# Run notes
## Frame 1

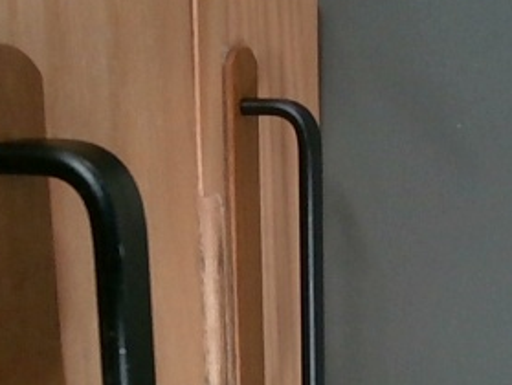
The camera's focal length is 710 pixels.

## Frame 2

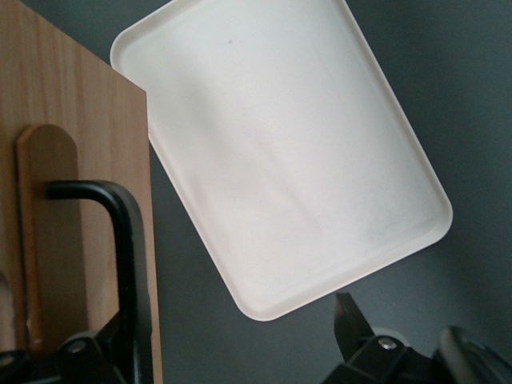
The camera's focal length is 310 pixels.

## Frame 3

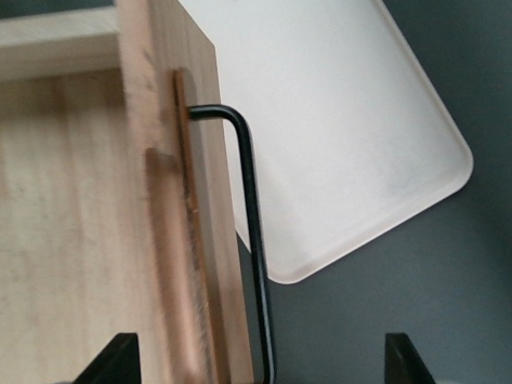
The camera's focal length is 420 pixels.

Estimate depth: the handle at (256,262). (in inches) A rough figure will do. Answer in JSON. {"result_in": 8}
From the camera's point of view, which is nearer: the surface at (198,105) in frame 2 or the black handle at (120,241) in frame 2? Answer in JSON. {"result": "black handle at (120,241) in frame 2"}
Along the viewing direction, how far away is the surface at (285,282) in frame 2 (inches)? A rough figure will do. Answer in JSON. {"result_in": 15}
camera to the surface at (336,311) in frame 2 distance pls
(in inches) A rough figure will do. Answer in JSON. {"result_in": 5}
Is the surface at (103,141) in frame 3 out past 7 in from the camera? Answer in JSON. {"result": true}
